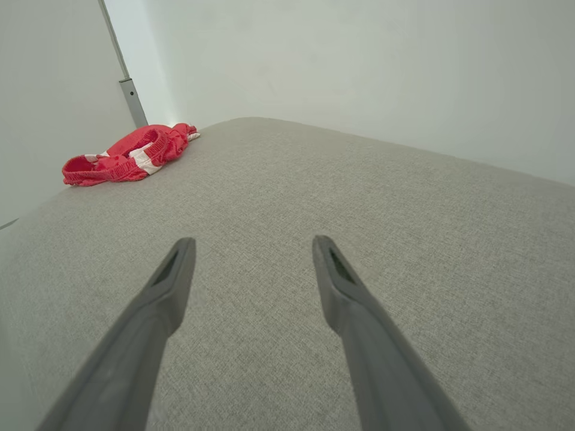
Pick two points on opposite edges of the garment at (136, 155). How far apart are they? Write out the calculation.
Actual size ~ 21.4 cm
Endpoints: (71, 184), (195, 129)
Apparent size = sqrt((195 - 71)**2 + (184 - 129)**2) = 136 px
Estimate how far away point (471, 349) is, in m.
0.159
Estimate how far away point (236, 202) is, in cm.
30.5
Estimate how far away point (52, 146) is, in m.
0.916
